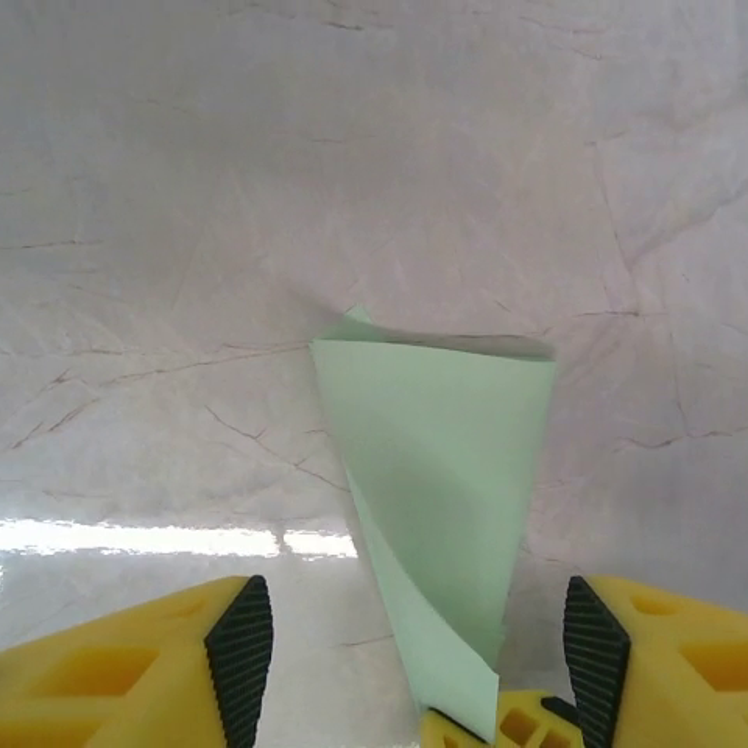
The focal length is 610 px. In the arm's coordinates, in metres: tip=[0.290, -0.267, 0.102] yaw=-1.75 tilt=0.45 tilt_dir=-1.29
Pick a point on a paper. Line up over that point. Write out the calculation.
Paper: at (446, 468)
Where the gripper would land: (289, 429)
Error right in the picture ≈ 0.048 m
Error up in the picture ≈ -0.020 m
Picture right, in the arm's axes = (cos(yaw), sin(yaw)) = (cos(-1.75), sin(-1.75)) = (-0.178, -0.984)
Picture up, in the arm's axes = (-sin(yaw), cos(yaw)) = (0.984, -0.178)
Move = error right * picture right + error up * picture up = 0.048 * (-0.178, -0.984) + (-0.020) * (0.984, -0.178) = (-0.028, -0.044) m
Goal = tip + move = (0.290, -0.267) + (-0.028, -0.044) = (0.262, -0.311) m
Length of the move = sqrt((-0.028)^2 + (-0.044)^2) = 0.052 m
Lined up before the move (within 0.02 m)? 0.052 >= 0.02, so no
